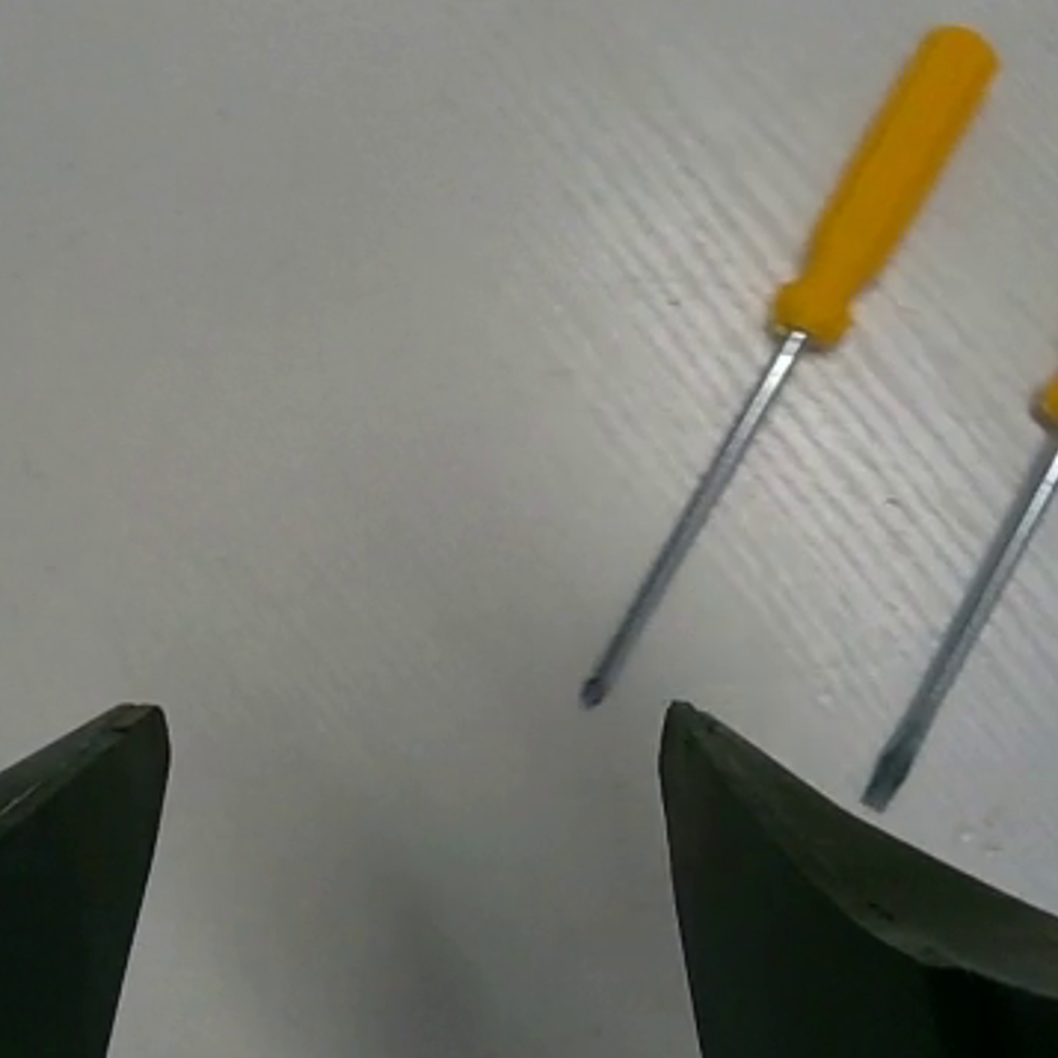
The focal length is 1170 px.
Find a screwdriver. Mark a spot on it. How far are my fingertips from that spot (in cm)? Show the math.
Where the fingertips would meet: pixel (411, 737), depth ≈ 14.9 cm
Screwdriver: pixel (929, 108), depth ≈ 23.2 cm
Forward = object depth − fingertip depth = 23.2 − 14.9 = 8.3 cm
Right of the fingertips ≈ 10.1 cm
Down from the fingertips ≈ -11.7 cm
Straight-line distance = √(forward² + right² + down²) = √(8.3² + 10.1² + (-11.7)²) = 17.5 cm
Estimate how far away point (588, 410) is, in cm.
26.2
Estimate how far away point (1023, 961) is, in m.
0.071
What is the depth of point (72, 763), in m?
0.119
